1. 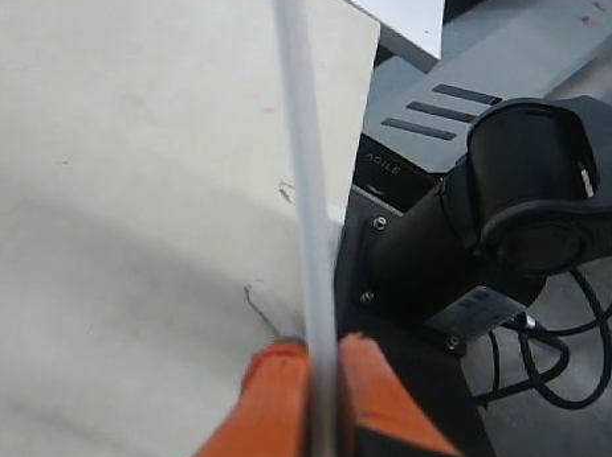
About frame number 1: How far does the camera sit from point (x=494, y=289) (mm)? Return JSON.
{"value_mm": 358}

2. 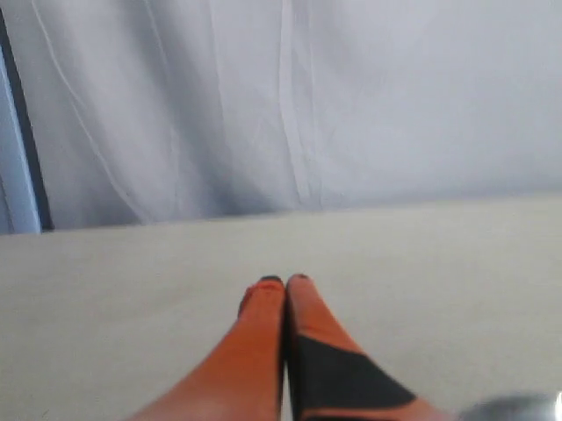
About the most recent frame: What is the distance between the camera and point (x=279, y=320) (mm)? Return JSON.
{"value_mm": 91}

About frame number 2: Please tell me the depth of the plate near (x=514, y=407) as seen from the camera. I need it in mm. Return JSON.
{"value_mm": 352}

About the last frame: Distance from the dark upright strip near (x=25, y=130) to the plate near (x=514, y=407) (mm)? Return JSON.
{"value_mm": 724}

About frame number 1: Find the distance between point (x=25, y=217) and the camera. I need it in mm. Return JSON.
{"value_mm": 342}

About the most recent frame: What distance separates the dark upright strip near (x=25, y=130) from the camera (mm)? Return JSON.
{"value_mm": 680}

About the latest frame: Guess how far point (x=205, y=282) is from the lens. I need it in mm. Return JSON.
{"value_mm": 526}

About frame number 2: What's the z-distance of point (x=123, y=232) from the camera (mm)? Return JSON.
{"value_mm": 644}

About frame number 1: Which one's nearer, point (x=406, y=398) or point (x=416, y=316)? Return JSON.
{"value": "point (x=406, y=398)"}

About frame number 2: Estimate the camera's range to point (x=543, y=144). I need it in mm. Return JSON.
{"value_mm": 765}

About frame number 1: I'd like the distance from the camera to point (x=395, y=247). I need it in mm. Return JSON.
{"value_mm": 386}

